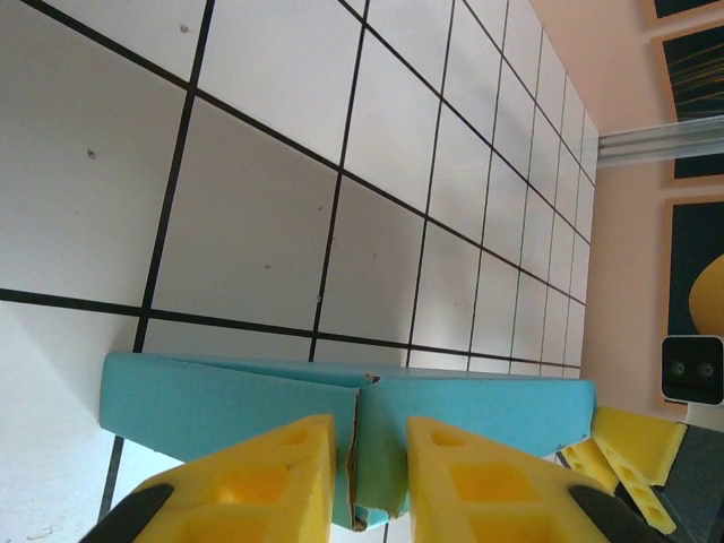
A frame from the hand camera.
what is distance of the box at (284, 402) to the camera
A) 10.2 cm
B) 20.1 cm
A
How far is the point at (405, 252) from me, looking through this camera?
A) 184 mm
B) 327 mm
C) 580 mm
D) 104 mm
B
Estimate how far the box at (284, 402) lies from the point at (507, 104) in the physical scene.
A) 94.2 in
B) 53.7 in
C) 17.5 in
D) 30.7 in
C
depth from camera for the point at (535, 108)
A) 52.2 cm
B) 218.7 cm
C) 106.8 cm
A
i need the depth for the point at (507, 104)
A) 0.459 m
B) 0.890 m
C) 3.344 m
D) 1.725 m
A
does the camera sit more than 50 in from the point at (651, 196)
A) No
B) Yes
A
